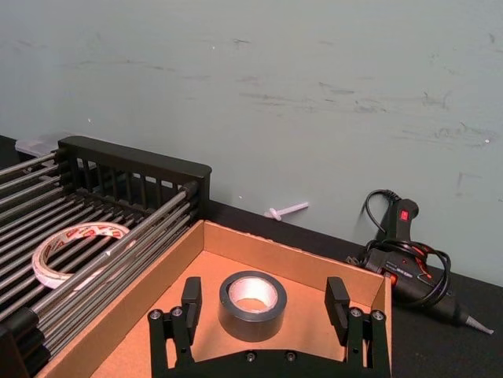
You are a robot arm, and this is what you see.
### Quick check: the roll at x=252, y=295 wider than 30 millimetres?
yes

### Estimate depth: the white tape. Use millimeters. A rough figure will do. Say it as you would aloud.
two hundred seventy-five millimetres

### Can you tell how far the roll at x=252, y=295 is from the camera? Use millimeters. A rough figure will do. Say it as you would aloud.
two hundred ninety-nine millimetres

